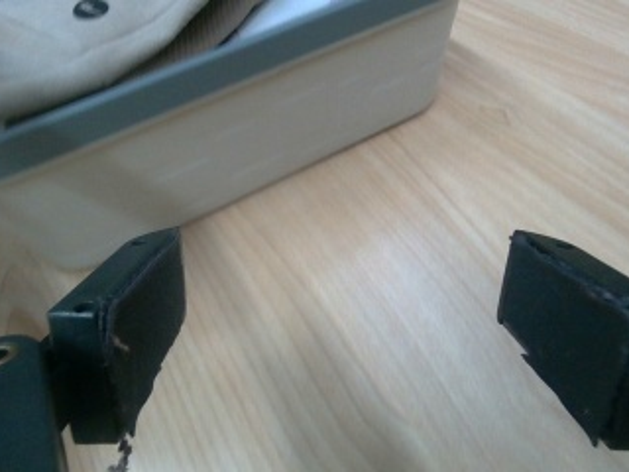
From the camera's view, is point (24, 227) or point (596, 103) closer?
point (24, 227)

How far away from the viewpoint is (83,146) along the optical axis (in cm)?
15.4

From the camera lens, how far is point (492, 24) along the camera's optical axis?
0.31 meters

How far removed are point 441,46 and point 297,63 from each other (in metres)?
0.09

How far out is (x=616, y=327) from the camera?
6.8 cm

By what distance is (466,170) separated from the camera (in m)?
0.23

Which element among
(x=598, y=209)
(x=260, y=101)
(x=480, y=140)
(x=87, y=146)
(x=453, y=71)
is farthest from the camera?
(x=453, y=71)

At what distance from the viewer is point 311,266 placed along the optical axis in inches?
7.97

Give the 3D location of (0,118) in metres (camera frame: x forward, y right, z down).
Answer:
(0.140, -0.107, -0.040)

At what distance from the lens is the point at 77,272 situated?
209mm

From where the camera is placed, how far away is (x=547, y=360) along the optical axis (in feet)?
0.27

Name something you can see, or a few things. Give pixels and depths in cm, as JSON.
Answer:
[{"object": "glove", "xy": [32, 48], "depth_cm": 16.5}, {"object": "bin", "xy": [209, 148], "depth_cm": 18.9}]

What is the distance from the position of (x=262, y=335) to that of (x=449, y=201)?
11.5 cm

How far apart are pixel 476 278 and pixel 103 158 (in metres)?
0.17

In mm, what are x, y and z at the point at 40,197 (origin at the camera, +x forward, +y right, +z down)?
(162, -107, -15)

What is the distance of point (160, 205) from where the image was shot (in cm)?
19.9

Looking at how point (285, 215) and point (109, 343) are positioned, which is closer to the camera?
point (109, 343)

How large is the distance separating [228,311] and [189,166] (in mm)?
68
